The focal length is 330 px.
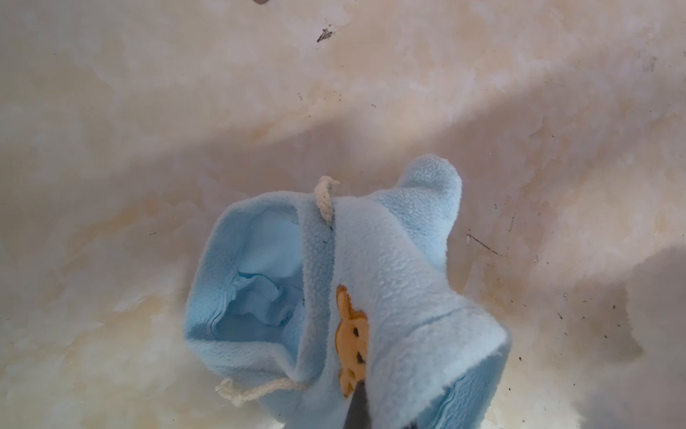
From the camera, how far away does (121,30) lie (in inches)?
8.64

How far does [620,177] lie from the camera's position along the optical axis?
28.1cm

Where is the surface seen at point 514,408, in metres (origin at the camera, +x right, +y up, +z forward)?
(0.134, -0.141, 0.242)

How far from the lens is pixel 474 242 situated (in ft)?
0.82

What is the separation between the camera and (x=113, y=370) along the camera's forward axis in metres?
0.20

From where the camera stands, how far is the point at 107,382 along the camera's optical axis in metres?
0.20

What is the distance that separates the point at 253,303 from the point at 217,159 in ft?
0.29

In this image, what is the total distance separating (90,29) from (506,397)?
36.9cm

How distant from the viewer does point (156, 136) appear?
21.7 centimetres

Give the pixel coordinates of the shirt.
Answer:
(389,289)

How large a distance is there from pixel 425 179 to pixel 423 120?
0.384 ft

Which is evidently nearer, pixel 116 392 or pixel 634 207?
pixel 116 392

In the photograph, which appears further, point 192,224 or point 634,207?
point 634,207

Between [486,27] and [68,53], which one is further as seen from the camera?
[486,27]

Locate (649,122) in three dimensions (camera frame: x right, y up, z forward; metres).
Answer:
(0.306, 0.086, 0.294)

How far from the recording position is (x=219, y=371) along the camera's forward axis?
0.635ft

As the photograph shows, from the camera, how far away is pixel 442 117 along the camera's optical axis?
25.3 centimetres

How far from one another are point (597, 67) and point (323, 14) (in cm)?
26.1
